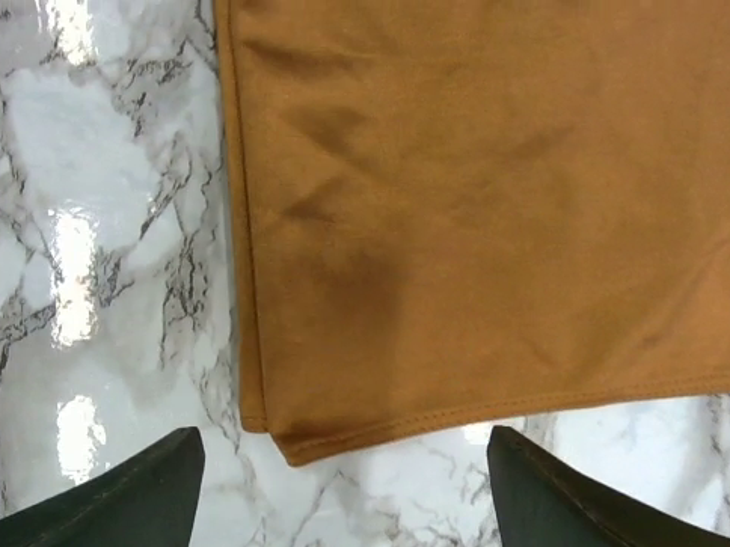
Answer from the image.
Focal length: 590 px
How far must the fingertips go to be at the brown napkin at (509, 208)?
110 millimetres.

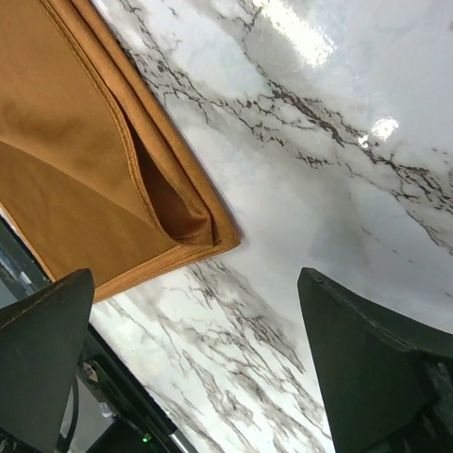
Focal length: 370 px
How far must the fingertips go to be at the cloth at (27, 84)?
164 millimetres.

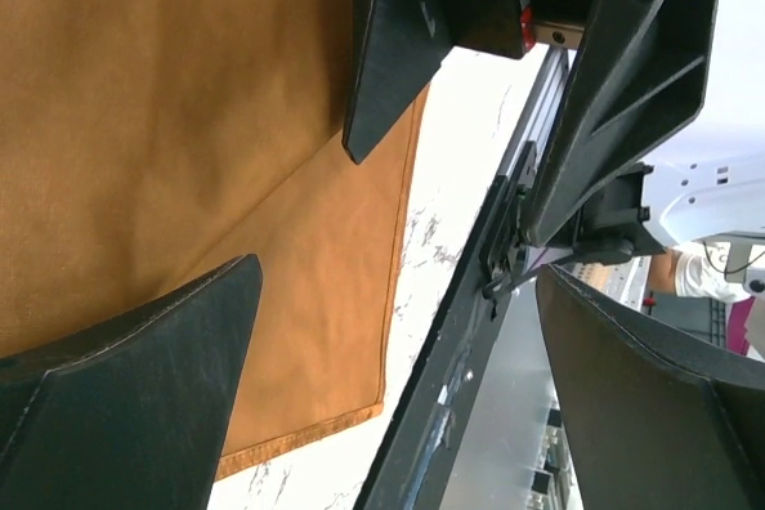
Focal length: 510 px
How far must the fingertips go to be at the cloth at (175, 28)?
107 millimetres.

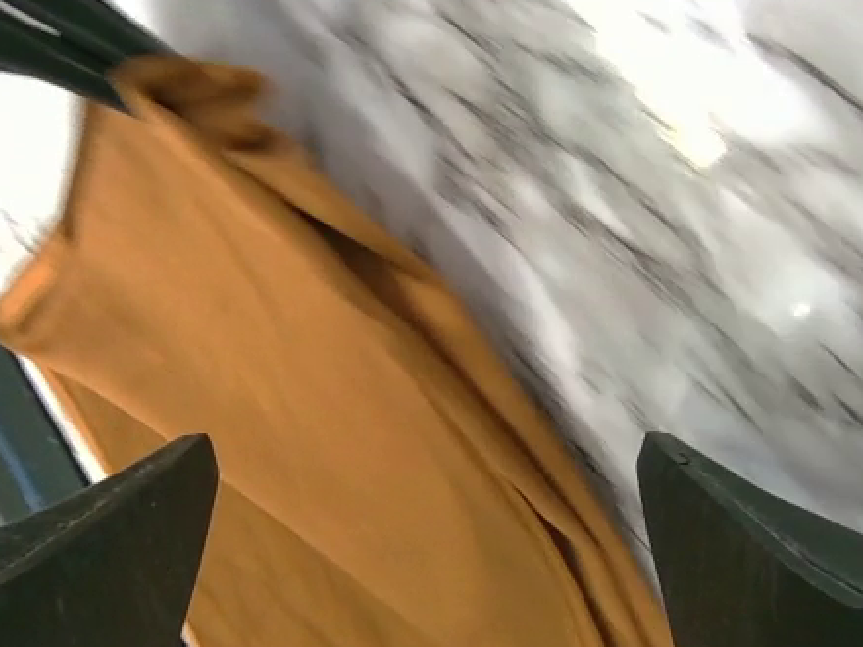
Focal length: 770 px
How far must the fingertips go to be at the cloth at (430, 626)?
96 millimetres.

